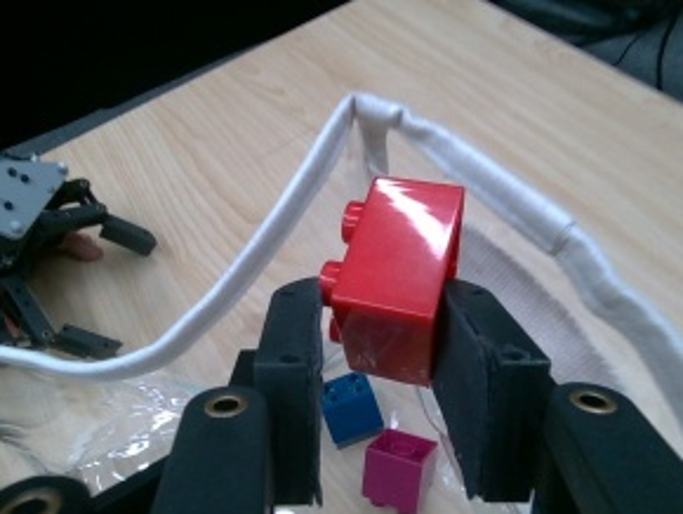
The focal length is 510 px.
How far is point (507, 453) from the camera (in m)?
0.073
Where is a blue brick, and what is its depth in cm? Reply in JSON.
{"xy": [354, 418], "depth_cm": 29.2}
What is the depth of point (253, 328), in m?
0.360
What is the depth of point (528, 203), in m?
0.134
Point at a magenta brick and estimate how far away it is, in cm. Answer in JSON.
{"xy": [399, 475], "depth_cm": 26.6}
